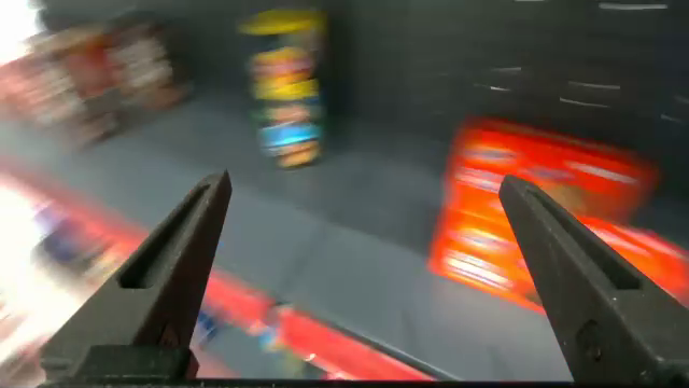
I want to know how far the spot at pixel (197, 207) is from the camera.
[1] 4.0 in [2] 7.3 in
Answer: 1
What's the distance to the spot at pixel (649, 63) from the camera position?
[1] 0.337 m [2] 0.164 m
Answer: 1
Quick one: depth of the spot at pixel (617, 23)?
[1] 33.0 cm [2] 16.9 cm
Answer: 1
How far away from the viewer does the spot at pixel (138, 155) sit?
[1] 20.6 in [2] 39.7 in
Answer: 1
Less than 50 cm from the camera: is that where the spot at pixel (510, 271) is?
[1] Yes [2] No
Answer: 1
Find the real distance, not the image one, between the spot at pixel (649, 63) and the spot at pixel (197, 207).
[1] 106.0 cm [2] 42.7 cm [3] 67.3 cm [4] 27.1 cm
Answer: 2
